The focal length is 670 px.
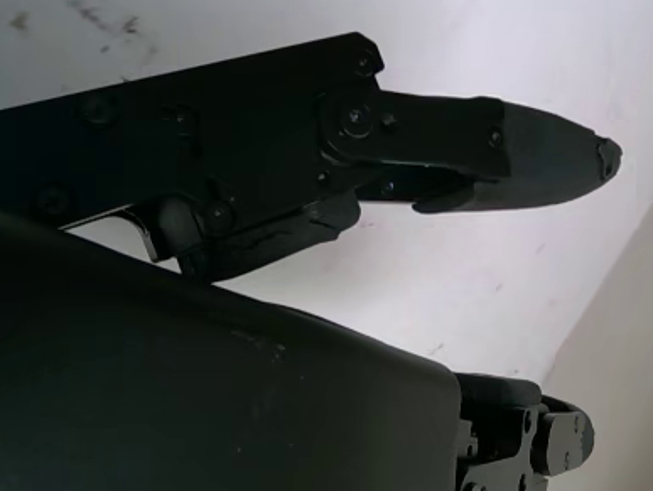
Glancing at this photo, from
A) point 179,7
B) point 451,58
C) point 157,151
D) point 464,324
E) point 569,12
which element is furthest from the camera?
point 464,324

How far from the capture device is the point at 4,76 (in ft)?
0.588

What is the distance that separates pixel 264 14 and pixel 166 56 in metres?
0.037

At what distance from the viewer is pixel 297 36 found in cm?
23.5

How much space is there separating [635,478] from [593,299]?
0.159 metres

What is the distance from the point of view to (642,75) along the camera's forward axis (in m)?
0.449

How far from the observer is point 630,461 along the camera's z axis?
56.2 centimetres

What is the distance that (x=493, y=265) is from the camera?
0.407 meters

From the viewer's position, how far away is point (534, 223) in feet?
1.390

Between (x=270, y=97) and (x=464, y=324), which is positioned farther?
(x=464, y=324)

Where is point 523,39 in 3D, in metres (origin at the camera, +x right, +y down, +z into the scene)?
(0.102, -0.107, 0.329)

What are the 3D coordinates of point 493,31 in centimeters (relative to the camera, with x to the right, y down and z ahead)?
(8.1, -10.4, 30.9)

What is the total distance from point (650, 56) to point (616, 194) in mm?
115

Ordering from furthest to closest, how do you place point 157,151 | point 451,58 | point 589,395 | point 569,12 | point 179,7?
point 589,395 > point 569,12 > point 451,58 > point 179,7 > point 157,151

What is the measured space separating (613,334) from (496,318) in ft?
0.614

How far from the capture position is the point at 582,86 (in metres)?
0.394

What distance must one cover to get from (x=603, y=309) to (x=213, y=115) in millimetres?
552

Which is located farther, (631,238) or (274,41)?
(631,238)

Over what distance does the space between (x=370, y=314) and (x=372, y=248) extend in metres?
0.040

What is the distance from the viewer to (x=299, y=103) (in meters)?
0.089

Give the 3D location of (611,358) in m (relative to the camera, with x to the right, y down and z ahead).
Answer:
(0.251, 0.100, 0.565)

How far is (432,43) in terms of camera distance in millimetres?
283
